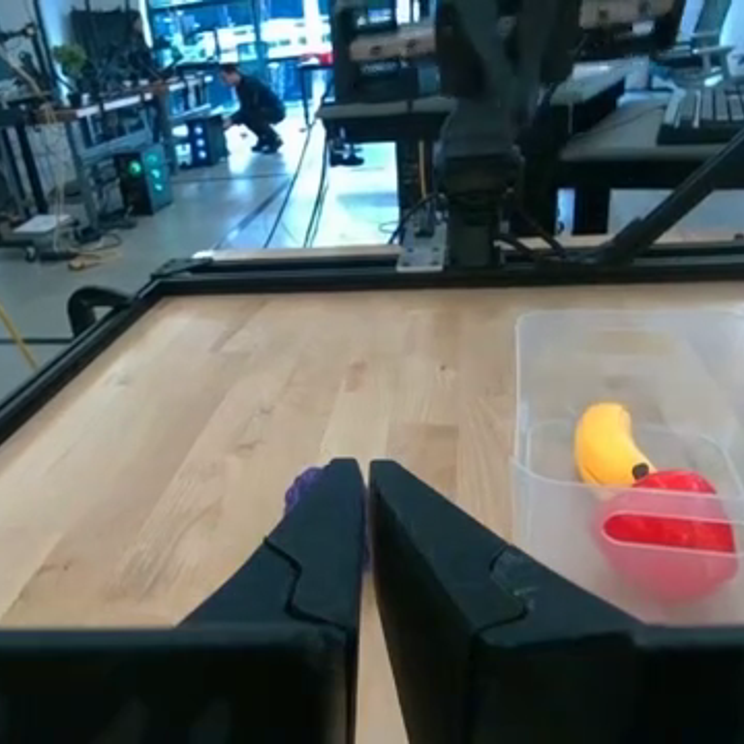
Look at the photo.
Q1. Jaw opening for the red fruit?
A1. That'd be about 5.3 centimetres.

